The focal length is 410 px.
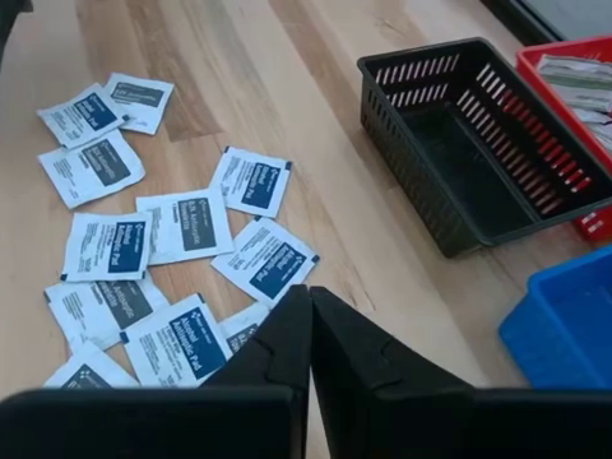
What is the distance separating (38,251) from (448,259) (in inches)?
10.25

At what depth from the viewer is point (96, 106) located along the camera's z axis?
29.5 cm

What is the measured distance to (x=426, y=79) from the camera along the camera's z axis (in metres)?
0.33

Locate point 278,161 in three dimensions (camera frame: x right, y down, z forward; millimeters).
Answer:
(-21, -50, 302)

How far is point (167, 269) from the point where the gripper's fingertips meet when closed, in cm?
16.1

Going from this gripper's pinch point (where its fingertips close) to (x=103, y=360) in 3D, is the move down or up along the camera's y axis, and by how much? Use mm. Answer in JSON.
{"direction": "down", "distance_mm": 51}

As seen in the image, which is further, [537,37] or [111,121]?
[537,37]

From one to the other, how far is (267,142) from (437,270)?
15.1 cm

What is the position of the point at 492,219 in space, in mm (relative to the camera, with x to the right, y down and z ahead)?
(131, -7, 305)

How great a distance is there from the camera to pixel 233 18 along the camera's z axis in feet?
1.24

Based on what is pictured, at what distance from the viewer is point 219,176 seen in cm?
28.7

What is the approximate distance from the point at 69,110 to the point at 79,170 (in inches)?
2.29

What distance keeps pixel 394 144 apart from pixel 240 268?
13.3cm

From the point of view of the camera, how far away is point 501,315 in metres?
0.27

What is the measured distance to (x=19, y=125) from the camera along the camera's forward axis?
278 mm

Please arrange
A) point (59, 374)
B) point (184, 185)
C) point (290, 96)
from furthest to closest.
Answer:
point (290, 96)
point (184, 185)
point (59, 374)

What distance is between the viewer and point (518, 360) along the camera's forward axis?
25.2 cm

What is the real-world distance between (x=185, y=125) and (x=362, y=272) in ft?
0.55

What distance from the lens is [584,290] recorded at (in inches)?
11.15

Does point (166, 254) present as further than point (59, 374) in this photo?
Yes

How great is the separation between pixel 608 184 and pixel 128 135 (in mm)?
319

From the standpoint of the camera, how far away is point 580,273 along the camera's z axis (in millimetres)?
243

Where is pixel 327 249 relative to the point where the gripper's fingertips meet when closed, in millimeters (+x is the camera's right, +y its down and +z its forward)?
(12, -6, 164)

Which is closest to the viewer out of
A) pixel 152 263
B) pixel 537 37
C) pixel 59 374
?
pixel 59 374

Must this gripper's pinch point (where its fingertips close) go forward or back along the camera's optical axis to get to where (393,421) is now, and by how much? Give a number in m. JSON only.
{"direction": "back", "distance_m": 0.056}

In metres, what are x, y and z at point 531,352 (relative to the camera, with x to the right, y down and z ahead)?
(0.122, 0.067, 0.237)

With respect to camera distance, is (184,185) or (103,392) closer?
(103,392)
